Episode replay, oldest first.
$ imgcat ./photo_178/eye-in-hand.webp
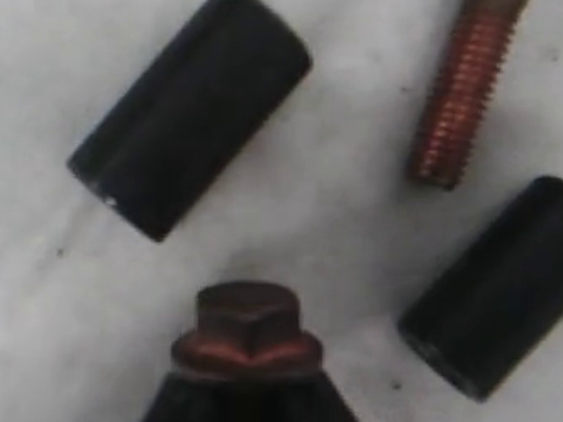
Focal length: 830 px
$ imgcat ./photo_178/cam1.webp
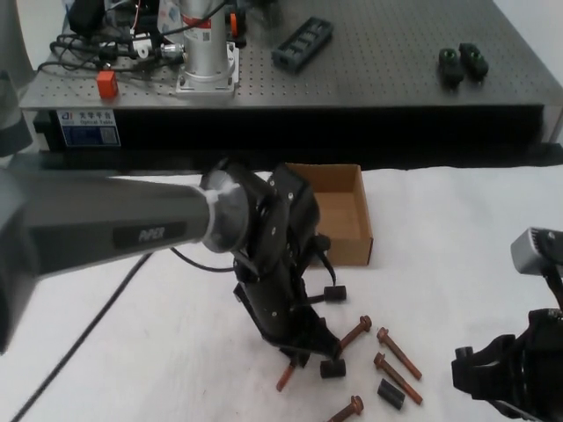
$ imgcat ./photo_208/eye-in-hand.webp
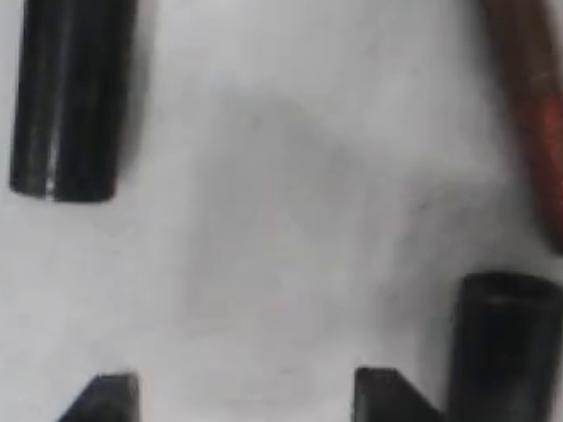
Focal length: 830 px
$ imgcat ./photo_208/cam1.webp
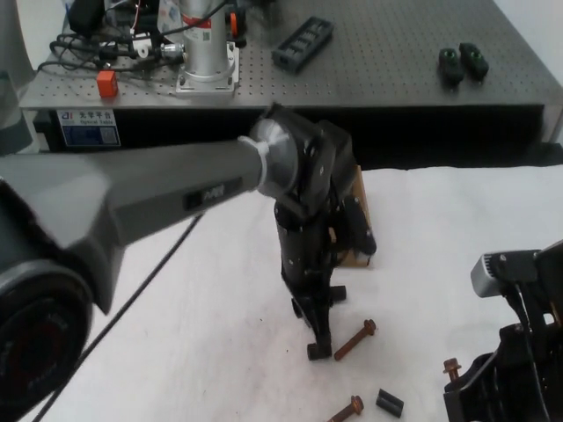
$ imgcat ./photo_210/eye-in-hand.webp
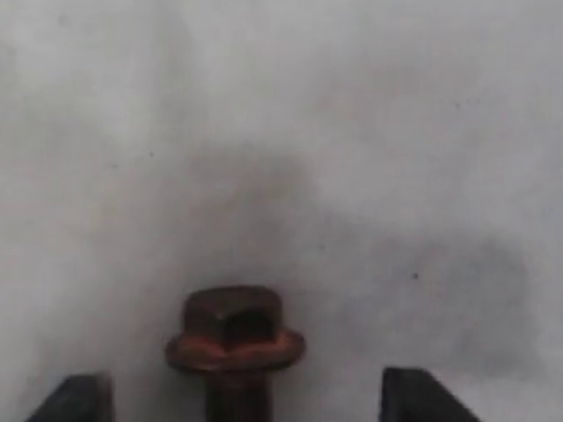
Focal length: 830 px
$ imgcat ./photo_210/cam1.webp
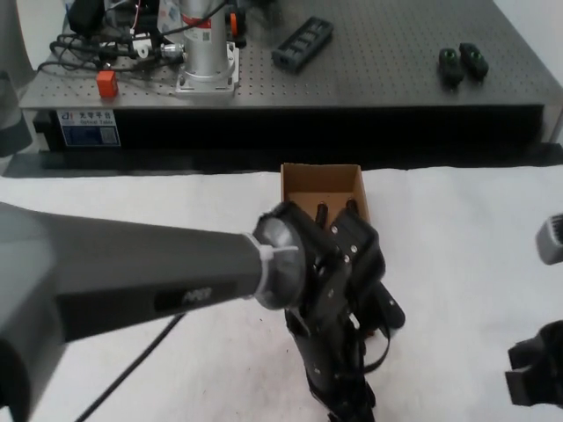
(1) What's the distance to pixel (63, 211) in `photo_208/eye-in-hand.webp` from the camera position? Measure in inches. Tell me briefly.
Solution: Depth: 6.2 inches.
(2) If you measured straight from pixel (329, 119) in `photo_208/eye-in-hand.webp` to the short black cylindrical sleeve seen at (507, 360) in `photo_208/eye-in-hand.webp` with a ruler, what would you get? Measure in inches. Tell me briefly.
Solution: Roughly 2.1 inches.
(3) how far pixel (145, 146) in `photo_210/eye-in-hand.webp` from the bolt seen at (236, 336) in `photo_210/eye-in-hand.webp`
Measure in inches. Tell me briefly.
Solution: ~1.3 inches
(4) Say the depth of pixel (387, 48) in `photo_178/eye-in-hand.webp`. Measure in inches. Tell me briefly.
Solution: Its depth is about 5.2 inches.
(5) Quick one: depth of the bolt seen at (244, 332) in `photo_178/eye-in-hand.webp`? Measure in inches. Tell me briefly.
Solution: The camera is 4.3 inches from the bolt seen at (244, 332) in `photo_178/eye-in-hand.webp`.
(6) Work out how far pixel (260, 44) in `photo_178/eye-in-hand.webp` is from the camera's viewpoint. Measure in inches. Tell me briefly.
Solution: I'd estimate 4.5 inches.
